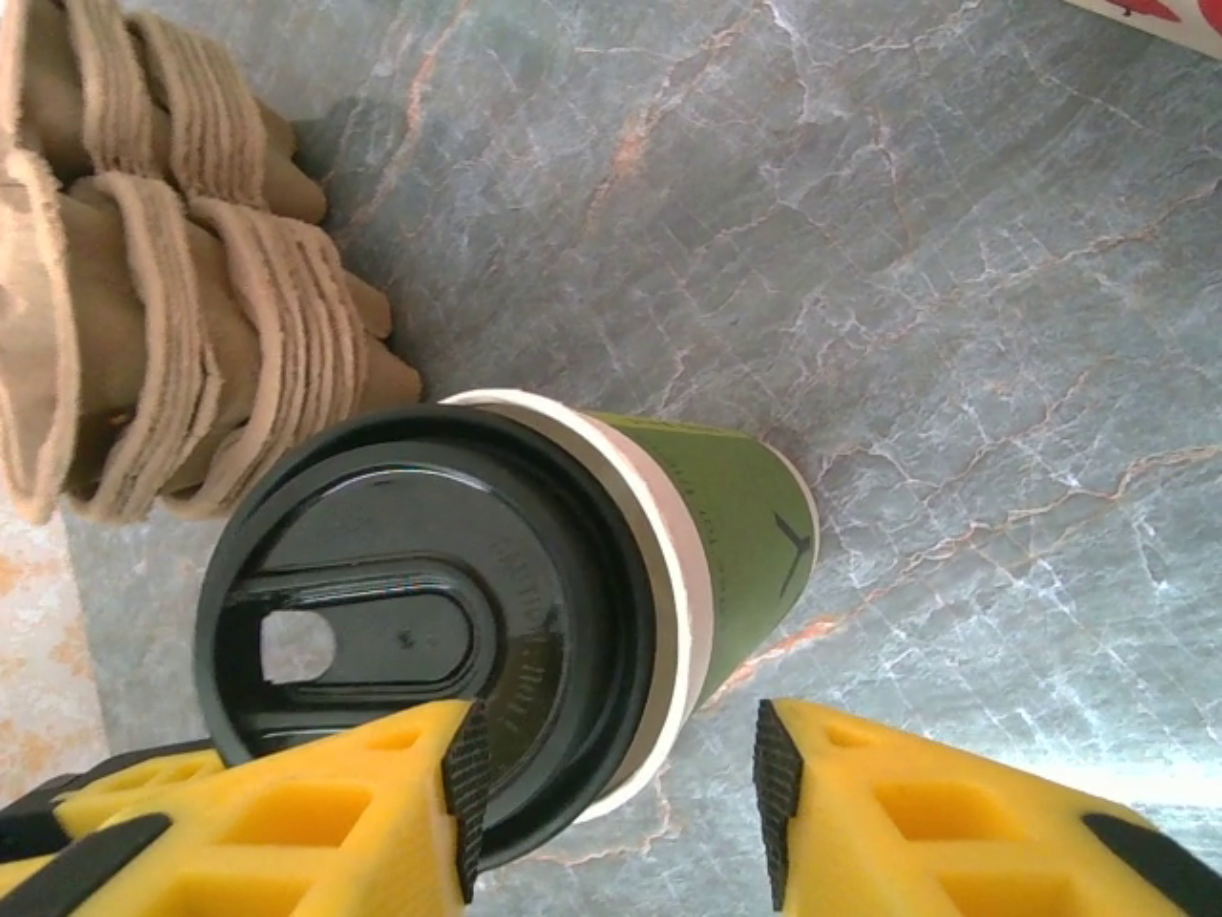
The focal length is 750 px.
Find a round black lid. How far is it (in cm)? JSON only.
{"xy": [468, 564], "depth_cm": 12.3}
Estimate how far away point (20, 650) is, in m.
0.585
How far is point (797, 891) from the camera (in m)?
0.076
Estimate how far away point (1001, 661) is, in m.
0.200
